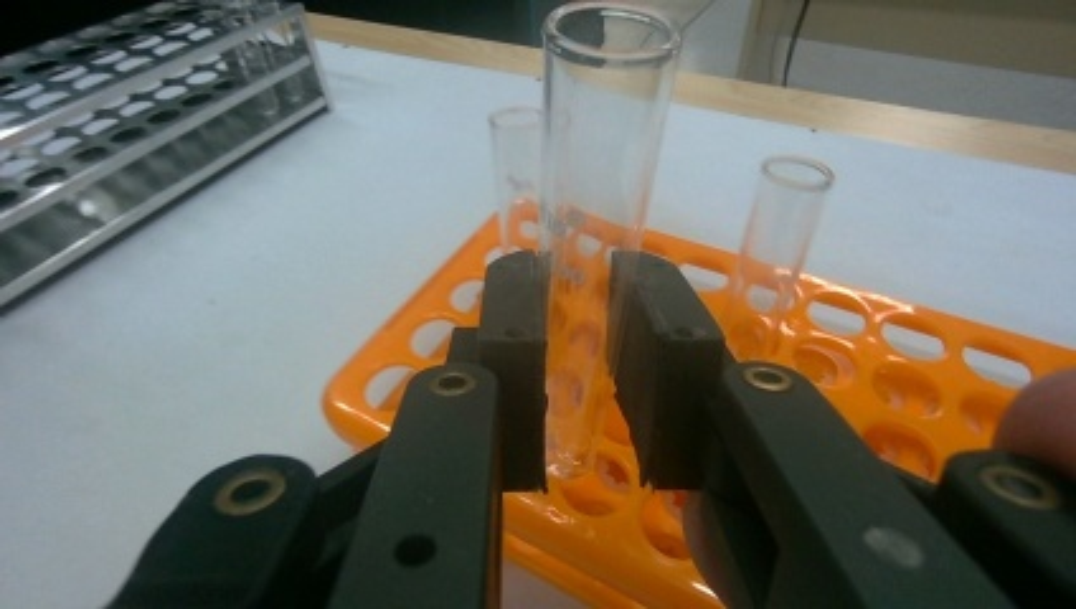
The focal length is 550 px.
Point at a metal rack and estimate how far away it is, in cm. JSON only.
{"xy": [148, 97], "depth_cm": 31.0}
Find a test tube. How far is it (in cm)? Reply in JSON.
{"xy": [798, 178], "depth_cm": 11.9}
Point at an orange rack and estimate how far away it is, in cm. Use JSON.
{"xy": [919, 374], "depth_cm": 16.0}
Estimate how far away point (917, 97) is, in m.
1.327
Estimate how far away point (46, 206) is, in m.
0.271
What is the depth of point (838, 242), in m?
0.277
